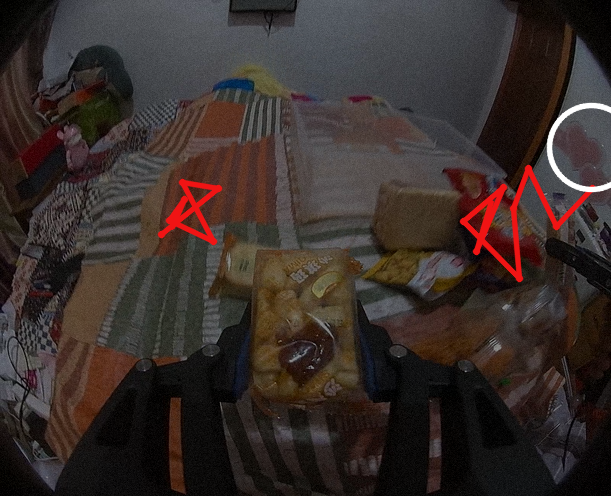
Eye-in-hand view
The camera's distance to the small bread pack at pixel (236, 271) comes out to 17 centimeters.
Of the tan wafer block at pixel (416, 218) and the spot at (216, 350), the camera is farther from the tan wafer block at pixel (416, 218).
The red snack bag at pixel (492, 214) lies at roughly 15 centimeters from the camera.
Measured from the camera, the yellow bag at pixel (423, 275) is 15 centimeters away.
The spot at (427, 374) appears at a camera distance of 6 centimeters.
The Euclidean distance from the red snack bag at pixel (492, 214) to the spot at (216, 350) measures 21 centimeters.
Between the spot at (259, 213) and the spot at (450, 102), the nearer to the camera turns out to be the spot at (259, 213).
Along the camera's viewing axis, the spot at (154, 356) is 15 centimeters out.
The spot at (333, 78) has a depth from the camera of 131 centimeters.
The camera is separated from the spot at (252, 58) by 111 centimeters.
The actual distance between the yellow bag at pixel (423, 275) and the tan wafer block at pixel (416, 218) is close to 5 centimeters.
